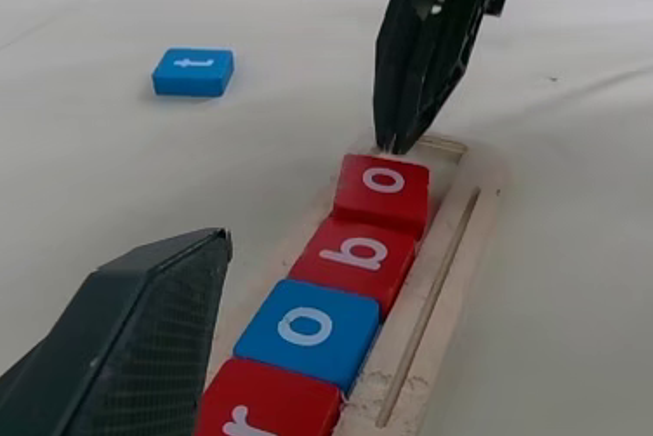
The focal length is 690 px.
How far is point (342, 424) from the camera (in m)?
0.158
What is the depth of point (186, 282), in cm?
8.4
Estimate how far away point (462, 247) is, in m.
0.216
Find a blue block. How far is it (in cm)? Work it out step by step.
Pixel: (311, 330)
Edge pixels: (257, 313), (368, 348)
Span in the image = sqrt((368 - 257)^2 + (348 - 313)^2) = 116 px
Physical span ≈ 3.1 cm
Depth = focal length * physical span / span in the image = 690 * 3.1 / 116 = 18.4 cm
